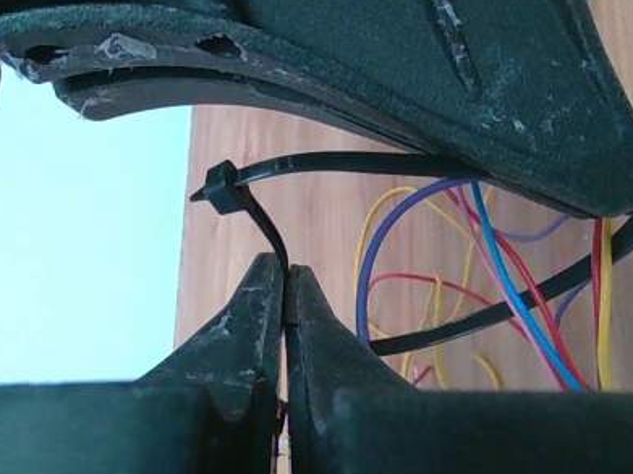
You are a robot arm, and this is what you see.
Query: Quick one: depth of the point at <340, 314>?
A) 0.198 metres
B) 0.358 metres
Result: B
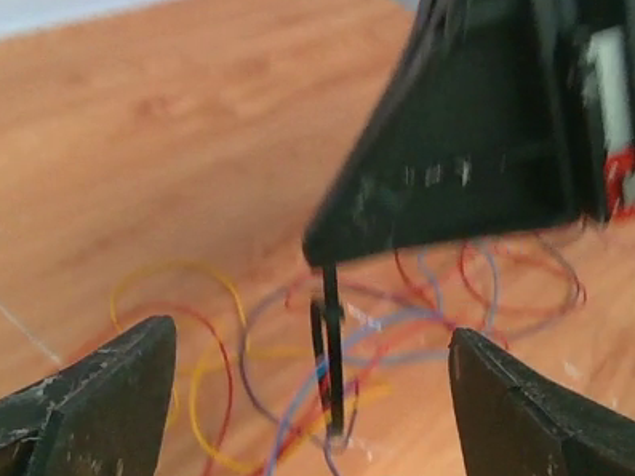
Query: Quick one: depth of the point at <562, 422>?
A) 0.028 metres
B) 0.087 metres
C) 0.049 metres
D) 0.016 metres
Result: B
